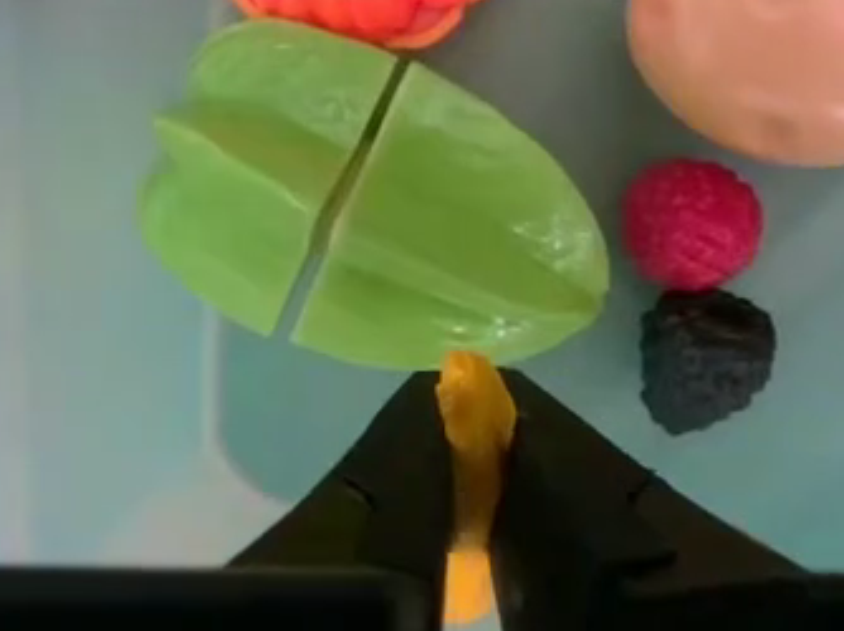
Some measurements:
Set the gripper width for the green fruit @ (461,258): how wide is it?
4.6cm
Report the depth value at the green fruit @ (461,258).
11.9cm
